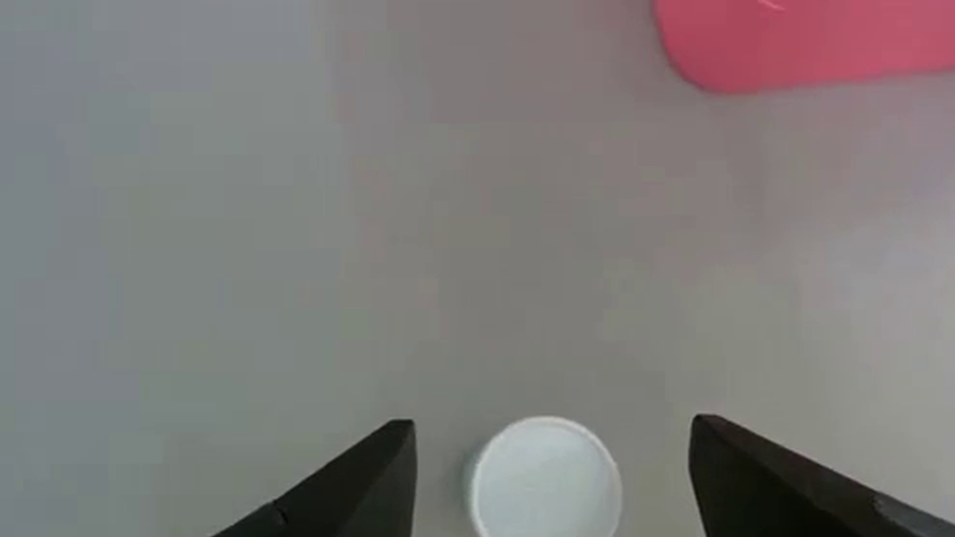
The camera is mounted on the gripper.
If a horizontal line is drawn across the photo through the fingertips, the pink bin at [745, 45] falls above it.
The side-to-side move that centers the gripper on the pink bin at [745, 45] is 5.2 centimetres right.
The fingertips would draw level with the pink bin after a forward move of 8.6 centimetres.
